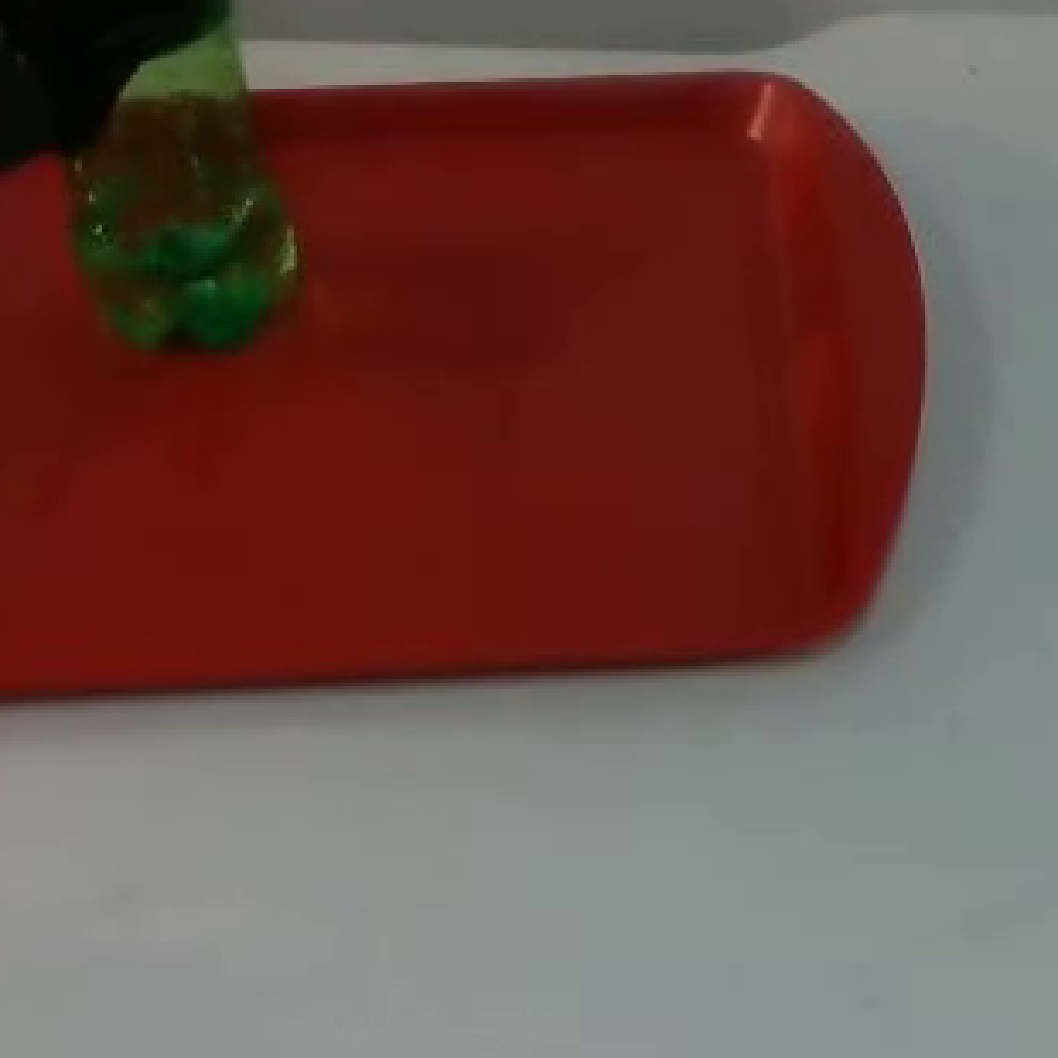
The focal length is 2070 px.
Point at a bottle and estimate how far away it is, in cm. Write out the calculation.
Position in the image: (186, 240)
Edge pixels: (75, 213), (259, 161)
Span in pixels = sqrt((259 - 75)^2 + (213 - 161)^2) = 191 px
True span: about 5.3 cm
Distance from the camera = focal length * true span / span in pixels = 2070 * 5.3 / 191 = 57.4 cm
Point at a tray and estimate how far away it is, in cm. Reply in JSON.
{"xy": [588, 387], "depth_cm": 60.0}
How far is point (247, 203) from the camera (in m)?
0.597
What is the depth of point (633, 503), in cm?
56.8
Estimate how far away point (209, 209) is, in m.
0.587
